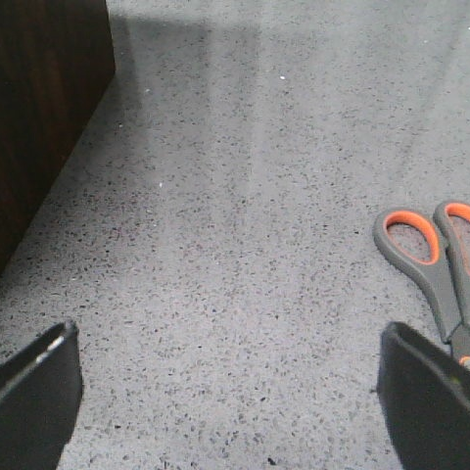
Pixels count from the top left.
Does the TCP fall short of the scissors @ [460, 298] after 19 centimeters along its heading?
No
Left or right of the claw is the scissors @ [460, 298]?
right
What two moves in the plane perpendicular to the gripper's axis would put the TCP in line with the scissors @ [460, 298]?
Right by 12.9 centimeters and down by 6.4 centimeters
